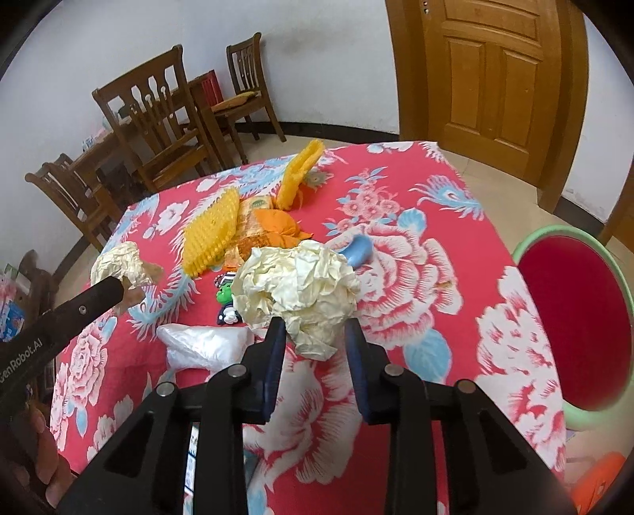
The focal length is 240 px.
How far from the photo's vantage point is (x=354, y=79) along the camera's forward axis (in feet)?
3.672

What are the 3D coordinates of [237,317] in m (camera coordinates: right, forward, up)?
(-0.059, 0.179, -0.042)

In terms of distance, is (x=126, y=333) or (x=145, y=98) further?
(x=145, y=98)

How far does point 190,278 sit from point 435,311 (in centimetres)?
22.7

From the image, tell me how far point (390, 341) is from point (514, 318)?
0.339 feet

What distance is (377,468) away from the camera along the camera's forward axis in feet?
0.334

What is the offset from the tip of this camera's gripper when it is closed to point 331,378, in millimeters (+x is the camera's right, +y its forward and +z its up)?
(10, 16, -38)

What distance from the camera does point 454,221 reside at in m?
0.207

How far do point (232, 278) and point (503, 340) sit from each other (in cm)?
21.7

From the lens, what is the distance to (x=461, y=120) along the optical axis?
104.6 centimetres

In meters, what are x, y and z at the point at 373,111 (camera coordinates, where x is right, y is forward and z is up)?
(0.351, 1.234, 0.905)

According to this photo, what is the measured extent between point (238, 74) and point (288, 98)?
1.599 feet

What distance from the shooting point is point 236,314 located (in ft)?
0.581

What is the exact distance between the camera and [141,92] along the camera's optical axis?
60.5cm

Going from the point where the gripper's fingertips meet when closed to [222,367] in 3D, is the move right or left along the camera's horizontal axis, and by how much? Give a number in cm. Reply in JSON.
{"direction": "left", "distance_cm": 6.1}

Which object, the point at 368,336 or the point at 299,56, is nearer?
the point at 368,336

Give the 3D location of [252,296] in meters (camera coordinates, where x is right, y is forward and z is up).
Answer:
(-0.031, 0.120, -0.017)

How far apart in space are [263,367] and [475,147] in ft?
5.181

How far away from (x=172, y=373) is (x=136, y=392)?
0.168 ft

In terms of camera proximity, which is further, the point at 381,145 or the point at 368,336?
the point at 381,145

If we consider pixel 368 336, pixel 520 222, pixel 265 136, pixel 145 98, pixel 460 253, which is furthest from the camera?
pixel 265 136

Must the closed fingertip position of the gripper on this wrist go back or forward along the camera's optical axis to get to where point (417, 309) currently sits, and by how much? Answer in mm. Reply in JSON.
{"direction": "forward", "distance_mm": 33}

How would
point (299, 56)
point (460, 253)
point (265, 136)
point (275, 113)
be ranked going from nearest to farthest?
point (460, 253) < point (299, 56) < point (275, 113) < point (265, 136)

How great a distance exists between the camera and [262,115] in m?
1.756

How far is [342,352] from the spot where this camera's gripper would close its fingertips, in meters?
0.039

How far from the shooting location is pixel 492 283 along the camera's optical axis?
158 mm

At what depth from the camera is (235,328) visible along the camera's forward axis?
0.520 feet
